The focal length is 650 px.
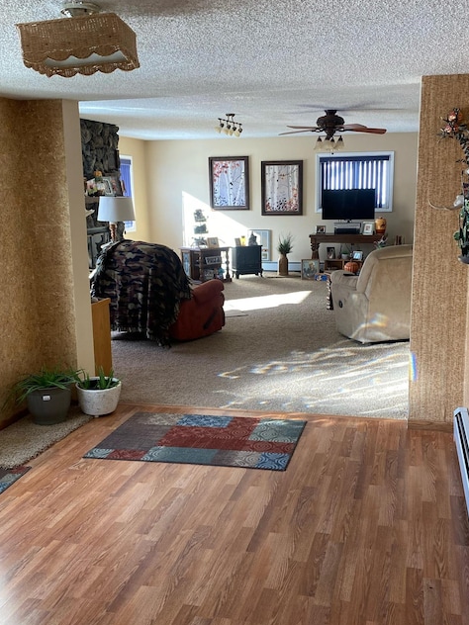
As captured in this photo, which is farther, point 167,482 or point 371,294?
point 371,294

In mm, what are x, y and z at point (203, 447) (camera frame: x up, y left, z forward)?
(-824, 189, 3943)

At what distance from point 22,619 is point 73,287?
2.60 metres

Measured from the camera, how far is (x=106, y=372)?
5.24 metres

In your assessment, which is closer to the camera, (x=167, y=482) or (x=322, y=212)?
(x=167, y=482)

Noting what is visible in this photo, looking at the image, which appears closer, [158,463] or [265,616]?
[265,616]

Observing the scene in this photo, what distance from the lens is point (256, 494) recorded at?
10.9ft

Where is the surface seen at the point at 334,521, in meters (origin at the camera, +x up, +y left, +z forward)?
(-0.98, -0.47, 3.01)

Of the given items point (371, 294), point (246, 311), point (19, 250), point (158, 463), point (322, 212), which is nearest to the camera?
point (158, 463)

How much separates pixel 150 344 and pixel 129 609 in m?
4.28

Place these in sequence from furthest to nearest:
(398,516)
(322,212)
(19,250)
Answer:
(322,212) → (19,250) → (398,516)

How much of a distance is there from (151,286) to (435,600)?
4.44 metres

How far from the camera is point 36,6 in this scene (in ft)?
7.55

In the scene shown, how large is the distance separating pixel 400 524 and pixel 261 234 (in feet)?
26.8

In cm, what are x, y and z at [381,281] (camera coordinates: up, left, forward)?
(30, -141, 614)

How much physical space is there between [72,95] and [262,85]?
4.12 ft

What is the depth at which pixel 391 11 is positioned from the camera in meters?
2.37

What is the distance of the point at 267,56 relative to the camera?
3.28m

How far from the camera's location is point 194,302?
6.62 meters

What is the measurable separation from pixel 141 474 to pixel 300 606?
4.75 ft

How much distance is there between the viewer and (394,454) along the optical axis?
375 cm

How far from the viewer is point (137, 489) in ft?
11.3

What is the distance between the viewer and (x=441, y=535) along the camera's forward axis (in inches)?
112
